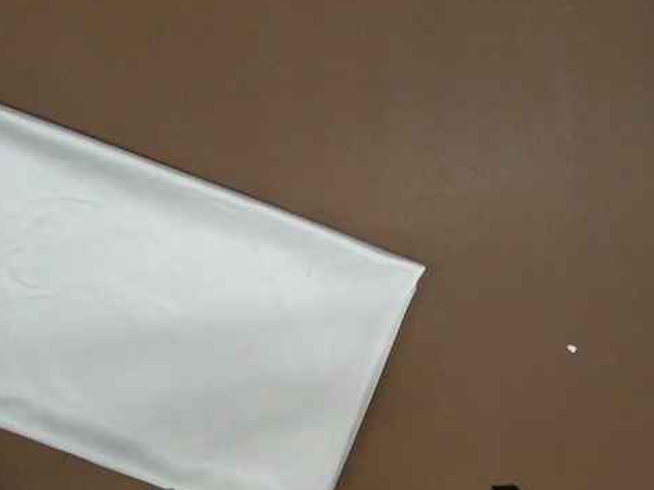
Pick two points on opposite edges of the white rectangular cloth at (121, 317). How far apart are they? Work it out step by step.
Real size ~ 34.9 cm
Edge pixels: (70, 452), (177, 172)
Size in the image = sqrt((177 - 70)**2 + (452 - 172)**2) = 300 px
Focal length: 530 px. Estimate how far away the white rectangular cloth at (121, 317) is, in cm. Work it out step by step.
Depth = focal length * real size / size in the image = 530 * 34.9 / 300 = 61.7 cm
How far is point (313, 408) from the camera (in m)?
0.603
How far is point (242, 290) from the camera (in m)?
0.591
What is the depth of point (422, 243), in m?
0.584
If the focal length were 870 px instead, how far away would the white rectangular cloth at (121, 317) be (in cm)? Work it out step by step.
Depth = focal length * real size / size in the image = 870 * 34.9 / 300 = 101.2 cm
